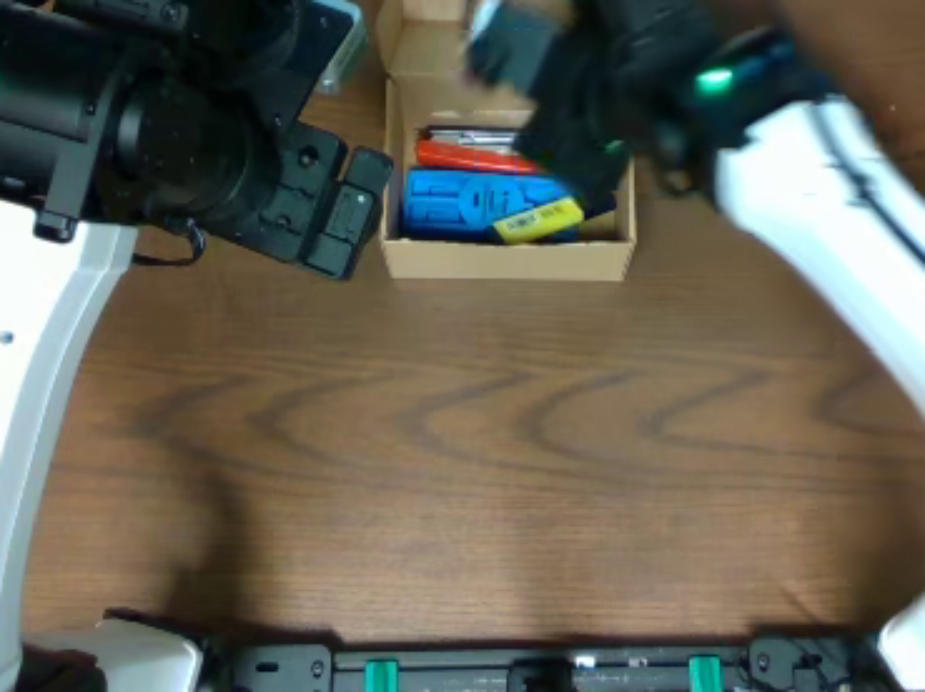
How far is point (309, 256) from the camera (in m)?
0.554
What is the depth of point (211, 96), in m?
0.493
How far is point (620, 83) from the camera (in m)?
0.652
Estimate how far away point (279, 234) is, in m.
0.536
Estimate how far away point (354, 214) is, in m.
0.551
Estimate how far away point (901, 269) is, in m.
0.483
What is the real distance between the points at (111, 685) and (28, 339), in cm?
26.7
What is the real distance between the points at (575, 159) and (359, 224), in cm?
20.5
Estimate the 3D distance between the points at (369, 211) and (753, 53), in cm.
20.2
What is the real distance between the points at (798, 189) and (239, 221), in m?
0.259
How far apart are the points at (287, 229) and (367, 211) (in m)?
0.039
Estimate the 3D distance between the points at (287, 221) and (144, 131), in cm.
15.9
